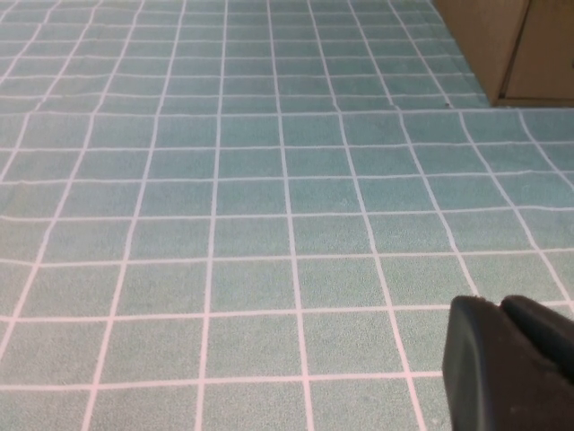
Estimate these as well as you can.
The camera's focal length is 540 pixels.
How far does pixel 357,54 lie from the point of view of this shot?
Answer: around 49.4 cm
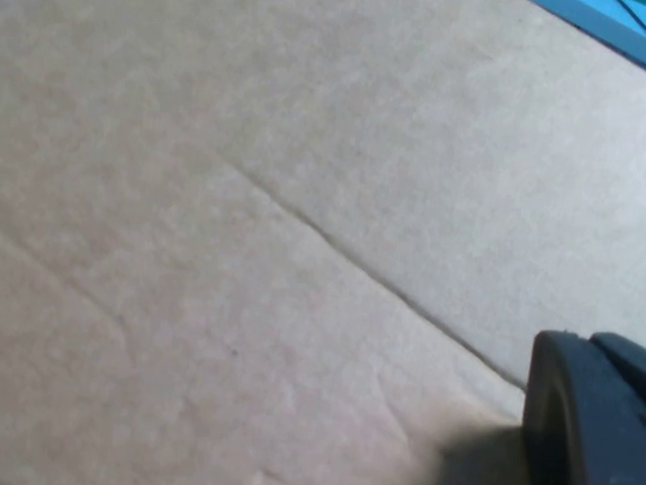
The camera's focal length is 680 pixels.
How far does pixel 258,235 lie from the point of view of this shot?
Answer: around 12.7 cm
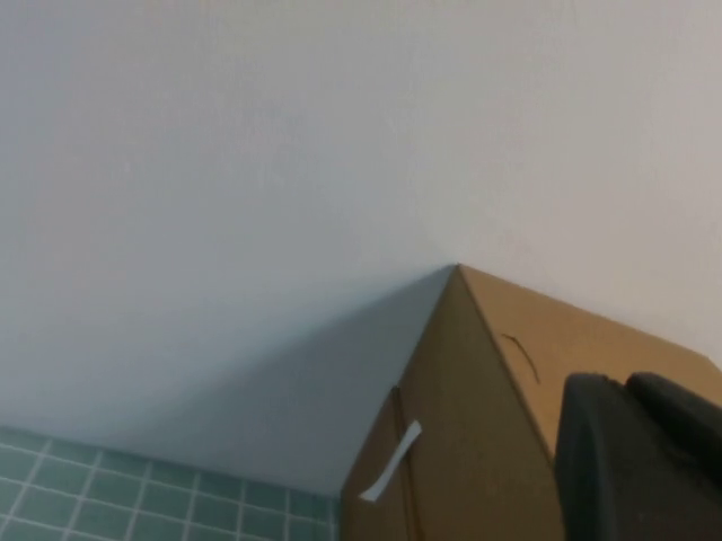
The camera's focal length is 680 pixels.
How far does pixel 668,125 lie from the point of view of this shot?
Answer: around 45.7 cm
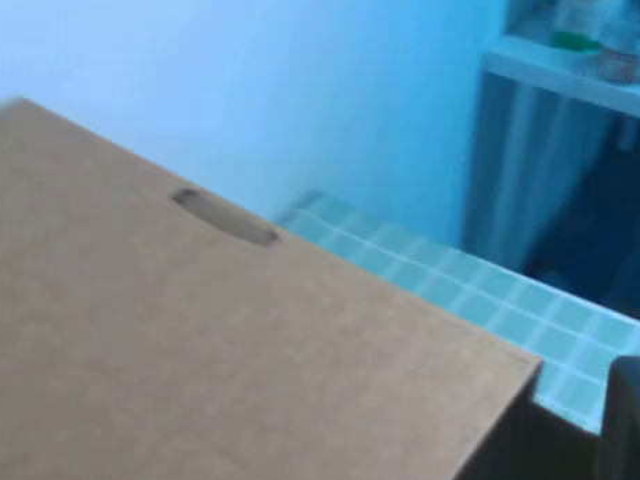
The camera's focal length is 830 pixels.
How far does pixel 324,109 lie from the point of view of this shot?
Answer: around 86.2 cm
